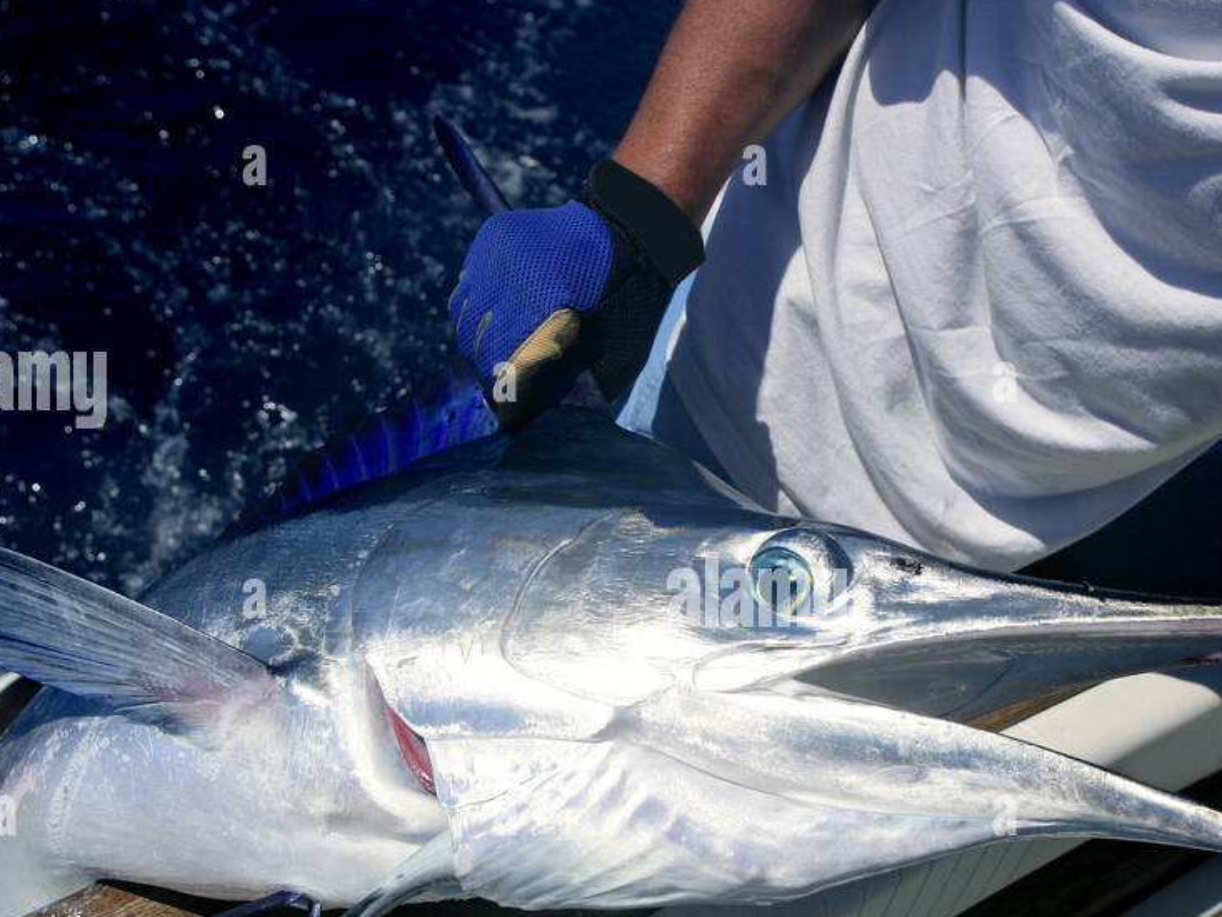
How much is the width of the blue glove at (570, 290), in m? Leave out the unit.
0.113
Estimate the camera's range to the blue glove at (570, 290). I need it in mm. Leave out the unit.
775
